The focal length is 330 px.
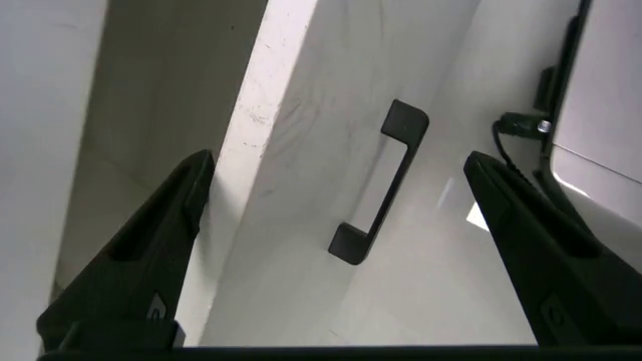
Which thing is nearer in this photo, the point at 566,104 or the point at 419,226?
the point at 566,104

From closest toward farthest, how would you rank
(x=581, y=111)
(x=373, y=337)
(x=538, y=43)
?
(x=581, y=111), (x=538, y=43), (x=373, y=337)

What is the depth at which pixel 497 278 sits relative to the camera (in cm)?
54.1

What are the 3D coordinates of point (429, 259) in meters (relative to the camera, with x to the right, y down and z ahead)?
(0.193, 0.133, 0.586)

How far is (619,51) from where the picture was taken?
30.9cm

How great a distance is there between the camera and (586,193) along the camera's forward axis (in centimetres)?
32.9

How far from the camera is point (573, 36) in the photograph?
33.0 centimetres

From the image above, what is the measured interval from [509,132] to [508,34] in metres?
0.229

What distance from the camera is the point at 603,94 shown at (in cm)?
31.6

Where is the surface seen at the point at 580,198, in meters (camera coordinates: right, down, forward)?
(0.262, 0.013, 0.332)

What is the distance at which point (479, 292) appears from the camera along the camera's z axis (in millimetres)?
553

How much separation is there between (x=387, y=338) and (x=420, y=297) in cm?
11.1

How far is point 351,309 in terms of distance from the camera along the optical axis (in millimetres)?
662

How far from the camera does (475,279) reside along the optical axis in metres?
0.554

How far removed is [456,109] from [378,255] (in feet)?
0.976

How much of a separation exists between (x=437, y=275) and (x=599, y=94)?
0.368 meters

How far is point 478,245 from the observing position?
0.549m

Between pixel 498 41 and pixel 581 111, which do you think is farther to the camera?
pixel 498 41

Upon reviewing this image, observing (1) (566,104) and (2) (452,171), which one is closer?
(1) (566,104)

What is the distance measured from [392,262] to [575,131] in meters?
0.372

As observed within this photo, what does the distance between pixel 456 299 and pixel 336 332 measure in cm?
25.9

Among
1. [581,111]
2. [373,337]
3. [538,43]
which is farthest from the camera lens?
[373,337]

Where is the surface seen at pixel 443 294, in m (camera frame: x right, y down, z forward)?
(0.215, 0.194, 0.579)
